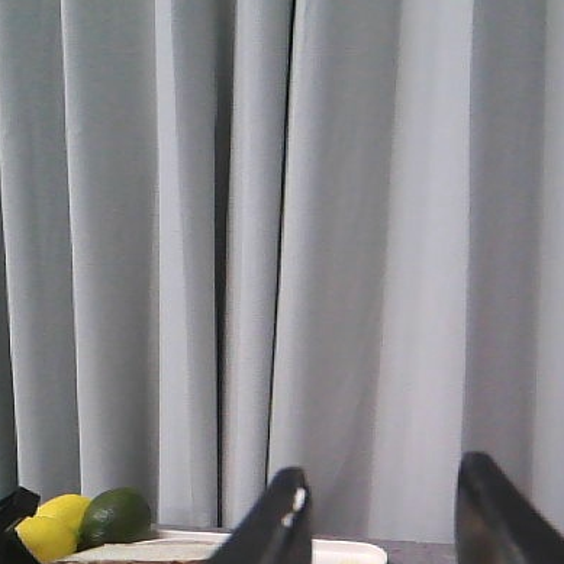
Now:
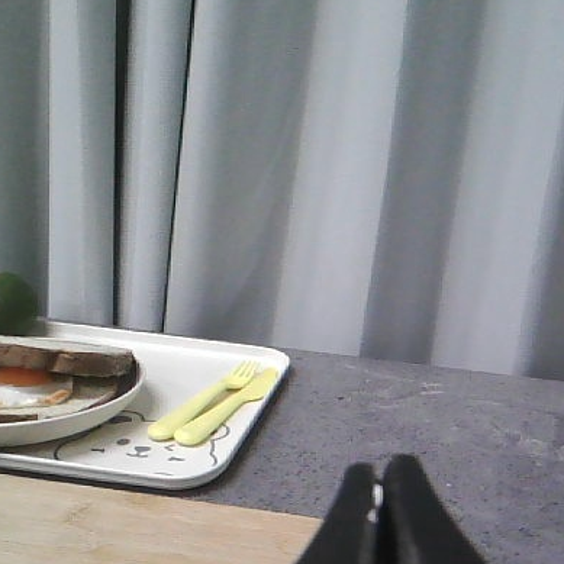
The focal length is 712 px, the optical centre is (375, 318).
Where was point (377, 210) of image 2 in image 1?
[460, 397]
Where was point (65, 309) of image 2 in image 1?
[175, 514]
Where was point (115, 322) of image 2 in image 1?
[219, 523]
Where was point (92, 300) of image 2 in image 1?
[198, 504]
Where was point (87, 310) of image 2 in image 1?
[194, 514]
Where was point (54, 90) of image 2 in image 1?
[164, 317]
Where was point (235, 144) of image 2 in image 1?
[323, 347]
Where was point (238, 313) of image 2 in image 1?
[334, 505]
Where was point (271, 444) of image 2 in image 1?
out of view
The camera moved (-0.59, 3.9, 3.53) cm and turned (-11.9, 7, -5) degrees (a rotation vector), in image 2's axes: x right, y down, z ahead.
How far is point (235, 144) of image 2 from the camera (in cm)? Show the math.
Match in image 1: (323, 347)
Lens distortion: small
With the camera's turn undone = (323, 347) rotated by (11.9, -7, 5) degrees = (237, 188)
Shift in y = 188 - 144 = 44 px
Pixels from centre = 188 - 318 = -130 px
Depth = (focal length * move down - pixels from centre * move ahead) / shift = (712 * 3.9 - (-130) * 3.53) / 44 = (2776.8 - (-458.9)) / 44 = 3235.7 / 44 = 73.5 cm
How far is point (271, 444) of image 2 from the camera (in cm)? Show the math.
Match in image 1: out of view, so can't triangulate
Depth: about 56.3 cm
